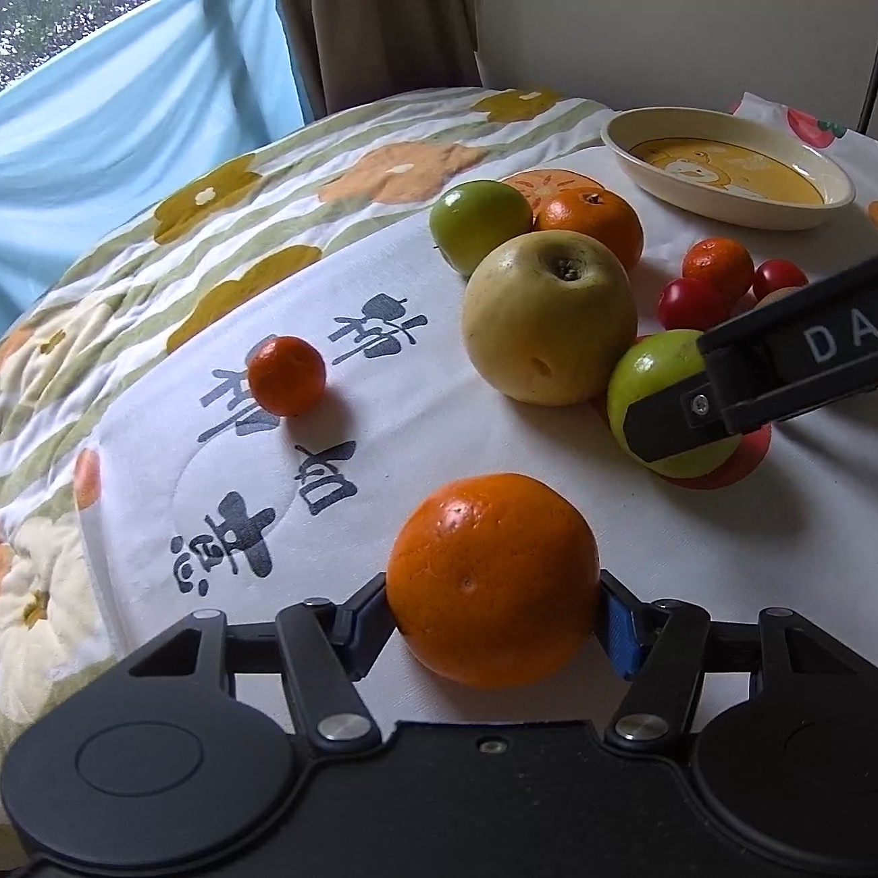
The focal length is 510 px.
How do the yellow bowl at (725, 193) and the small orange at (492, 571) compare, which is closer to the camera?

small orange

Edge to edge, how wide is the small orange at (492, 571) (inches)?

2.1

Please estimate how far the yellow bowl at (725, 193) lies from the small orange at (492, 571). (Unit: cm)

26.7

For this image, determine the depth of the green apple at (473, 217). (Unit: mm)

231

